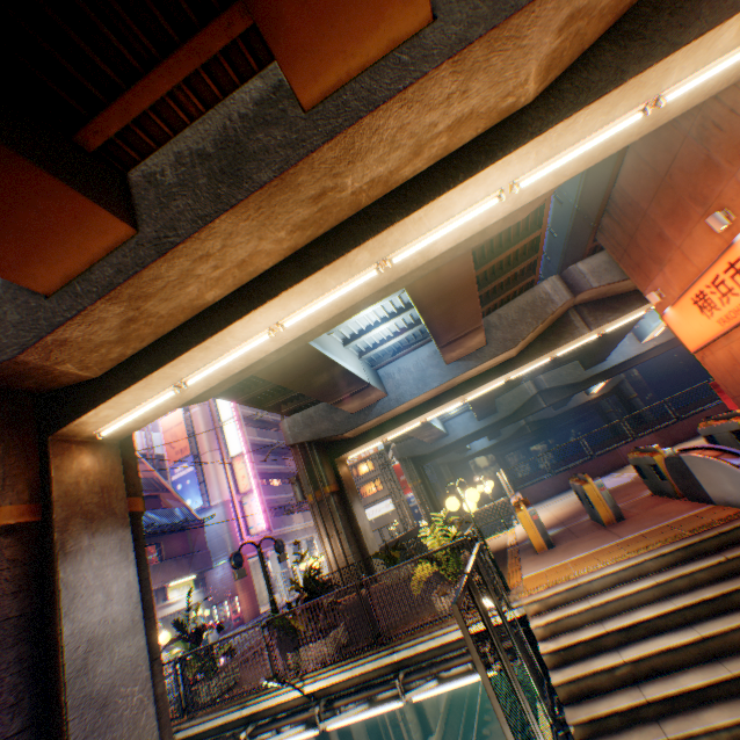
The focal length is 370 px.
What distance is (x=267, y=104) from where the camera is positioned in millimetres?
5785

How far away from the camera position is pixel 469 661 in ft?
25.7

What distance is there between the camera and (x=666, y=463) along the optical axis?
26.9 feet

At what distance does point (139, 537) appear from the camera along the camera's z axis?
8749mm

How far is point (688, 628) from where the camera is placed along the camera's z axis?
16.6 feet

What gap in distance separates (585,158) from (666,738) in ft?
27.1

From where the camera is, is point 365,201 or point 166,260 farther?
point 365,201

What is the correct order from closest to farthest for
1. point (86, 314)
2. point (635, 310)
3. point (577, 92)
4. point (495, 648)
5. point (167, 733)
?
point (495, 648) < point (577, 92) < point (86, 314) < point (167, 733) < point (635, 310)

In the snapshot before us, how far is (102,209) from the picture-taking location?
18.4 feet

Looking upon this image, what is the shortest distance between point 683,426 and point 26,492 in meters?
25.3

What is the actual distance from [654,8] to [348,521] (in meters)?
19.6

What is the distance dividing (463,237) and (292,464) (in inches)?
1567

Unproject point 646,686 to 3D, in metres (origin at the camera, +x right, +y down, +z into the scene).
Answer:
(3.57, 4.08, 4.79)

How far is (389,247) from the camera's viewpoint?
260 inches

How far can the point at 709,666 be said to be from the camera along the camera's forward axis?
4.65 meters

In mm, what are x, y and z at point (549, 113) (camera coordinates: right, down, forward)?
(2756, -3953, 5712)

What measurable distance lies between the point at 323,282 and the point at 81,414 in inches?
222

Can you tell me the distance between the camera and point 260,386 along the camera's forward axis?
16265mm

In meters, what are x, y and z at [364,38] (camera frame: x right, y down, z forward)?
(-0.07, -4.44, 4.97)

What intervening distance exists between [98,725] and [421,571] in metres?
6.06

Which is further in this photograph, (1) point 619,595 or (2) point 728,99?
(2) point 728,99

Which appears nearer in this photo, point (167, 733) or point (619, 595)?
point (619, 595)

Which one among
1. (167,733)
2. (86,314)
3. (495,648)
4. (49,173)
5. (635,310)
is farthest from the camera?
(635,310)
